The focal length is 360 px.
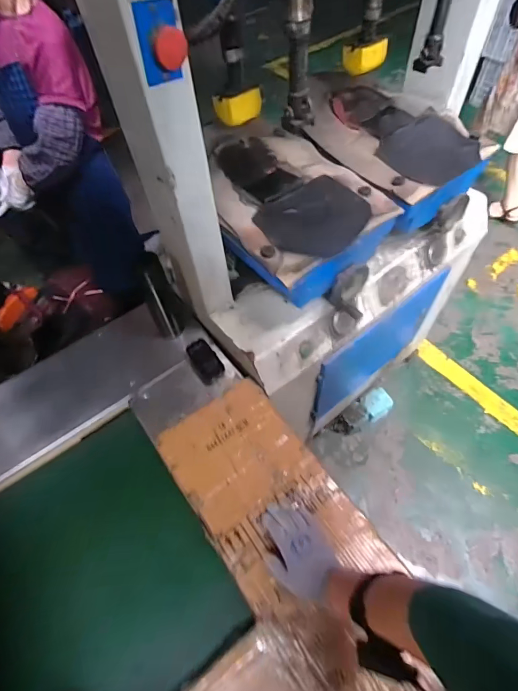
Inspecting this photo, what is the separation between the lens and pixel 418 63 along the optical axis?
738 millimetres

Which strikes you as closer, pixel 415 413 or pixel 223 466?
pixel 223 466

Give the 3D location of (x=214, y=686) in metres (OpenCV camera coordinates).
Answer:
(-0.068, 0.518, 0.553)

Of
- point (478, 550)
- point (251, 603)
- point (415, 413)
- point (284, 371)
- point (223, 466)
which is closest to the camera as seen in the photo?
point (251, 603)

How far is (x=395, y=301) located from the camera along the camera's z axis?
3.203 ft

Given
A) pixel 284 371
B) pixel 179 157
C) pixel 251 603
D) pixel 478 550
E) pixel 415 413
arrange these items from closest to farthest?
pixel 179 157, pixel 251 603, pixel 284 371, pixel 478 550, pixel 415 413

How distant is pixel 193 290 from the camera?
83.7cm

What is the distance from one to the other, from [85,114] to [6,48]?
20.9 cm

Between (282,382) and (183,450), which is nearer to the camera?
(183,450)

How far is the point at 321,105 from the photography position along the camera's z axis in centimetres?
90.6

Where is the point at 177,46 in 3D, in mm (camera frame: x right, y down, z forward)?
(-96, -350, 427)

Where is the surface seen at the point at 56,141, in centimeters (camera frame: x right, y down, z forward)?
(-55.8, -56.1, 100.3)

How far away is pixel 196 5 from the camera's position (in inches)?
23.31

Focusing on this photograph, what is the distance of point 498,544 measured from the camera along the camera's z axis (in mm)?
1251

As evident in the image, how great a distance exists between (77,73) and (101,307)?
81.5cm

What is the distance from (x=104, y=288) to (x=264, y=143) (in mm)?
955

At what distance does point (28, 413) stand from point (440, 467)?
1388mm

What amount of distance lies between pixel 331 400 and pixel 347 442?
38.4cm

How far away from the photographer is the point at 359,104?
92.2 centimetres

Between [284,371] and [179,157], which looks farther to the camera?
[284,371]

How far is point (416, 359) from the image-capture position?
170.6 cm

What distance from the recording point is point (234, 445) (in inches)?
29.32

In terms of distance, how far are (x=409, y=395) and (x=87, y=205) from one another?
1.46 m
